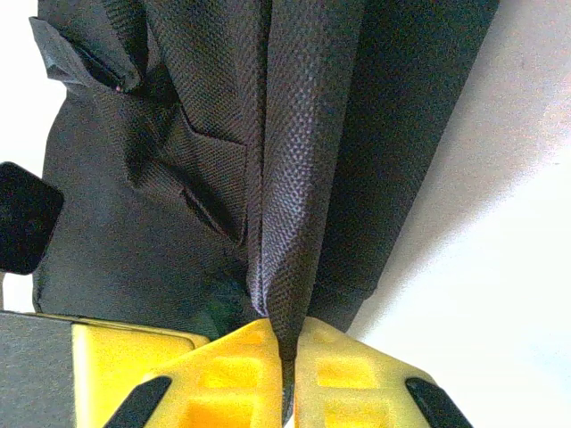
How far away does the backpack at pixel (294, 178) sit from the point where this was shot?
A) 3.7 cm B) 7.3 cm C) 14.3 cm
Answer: B
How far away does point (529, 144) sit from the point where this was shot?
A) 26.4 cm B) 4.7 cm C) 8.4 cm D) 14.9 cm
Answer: C
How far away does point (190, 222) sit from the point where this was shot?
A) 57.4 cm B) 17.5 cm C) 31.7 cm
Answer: B
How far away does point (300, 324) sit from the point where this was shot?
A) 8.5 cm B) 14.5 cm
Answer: A
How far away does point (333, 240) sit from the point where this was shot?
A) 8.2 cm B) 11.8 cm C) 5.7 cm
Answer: B
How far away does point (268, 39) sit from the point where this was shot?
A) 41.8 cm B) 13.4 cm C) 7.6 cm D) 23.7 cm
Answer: C
